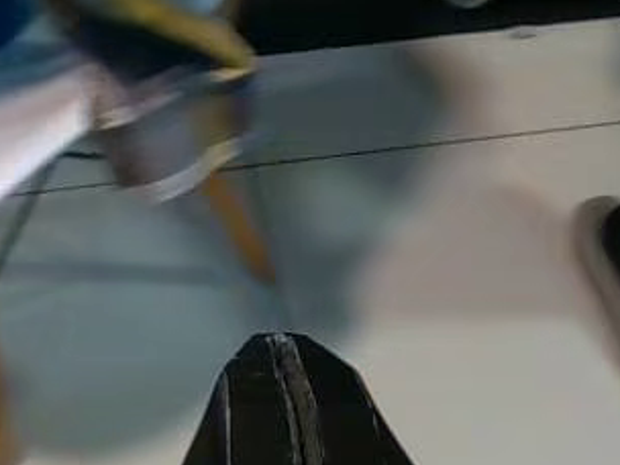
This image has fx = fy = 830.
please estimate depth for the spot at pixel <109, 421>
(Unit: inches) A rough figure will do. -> 34
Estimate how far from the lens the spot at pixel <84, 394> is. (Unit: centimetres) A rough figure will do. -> 89
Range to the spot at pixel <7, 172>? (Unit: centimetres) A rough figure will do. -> 50
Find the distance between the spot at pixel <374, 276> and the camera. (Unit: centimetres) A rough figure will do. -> 102
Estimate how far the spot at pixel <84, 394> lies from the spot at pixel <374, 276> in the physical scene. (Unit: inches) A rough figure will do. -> 15
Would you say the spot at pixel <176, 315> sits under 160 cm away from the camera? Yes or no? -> yes
